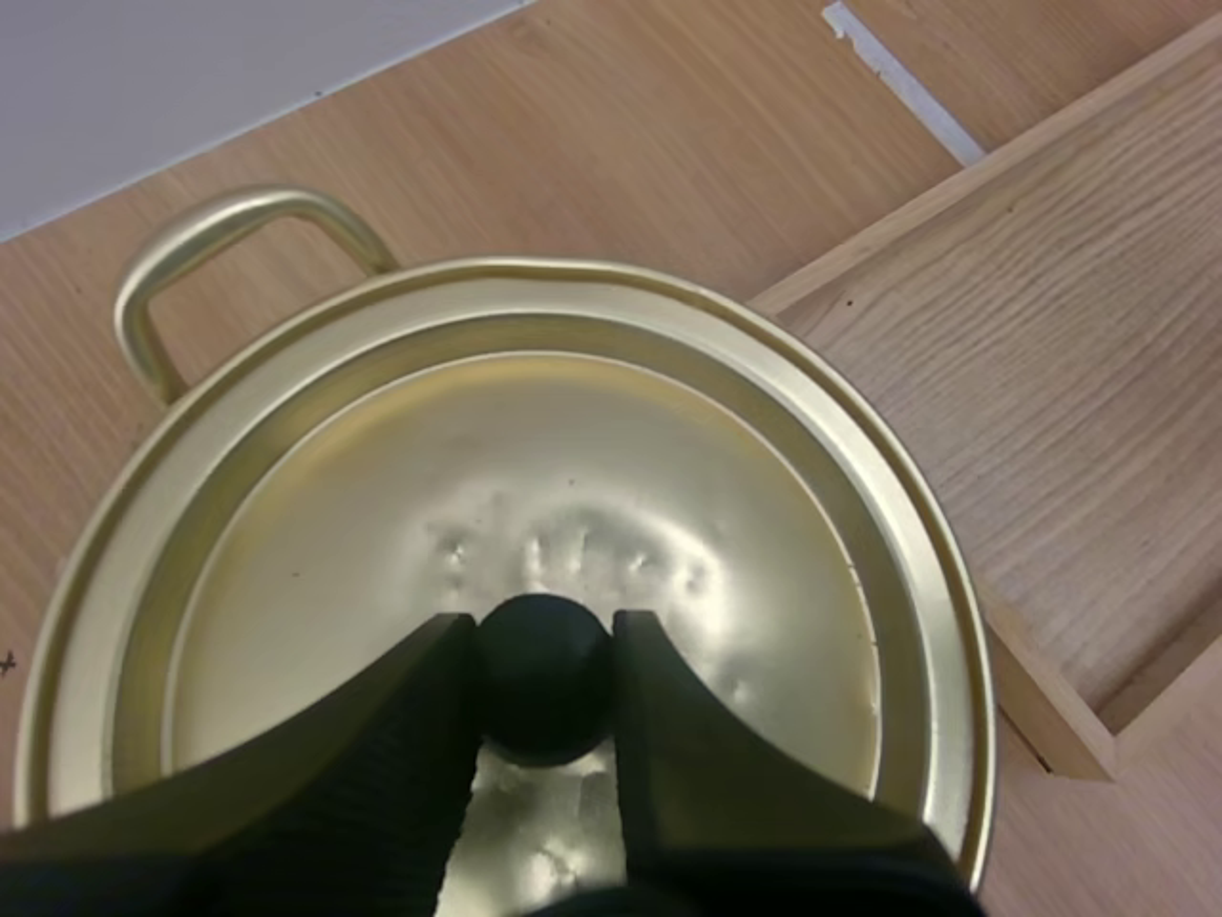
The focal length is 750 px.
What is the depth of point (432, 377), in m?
0.15
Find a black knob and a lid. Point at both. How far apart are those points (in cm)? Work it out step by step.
Black knob: at (545, 673), depth: about 11.3 cm
Lid: at (631, 440), depth: about 15.0 cm
Gap across the image: about 3.9 cm
Depth gap = 15.0 - 11.3 = 3.7 cm
Total distance = sqrt(gap across the image^2 + depth gap^2) = sqrt(3.9^2 + 3.7^2) = 5.4 cm
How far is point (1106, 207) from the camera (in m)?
0.26
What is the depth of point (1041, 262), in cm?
25.2
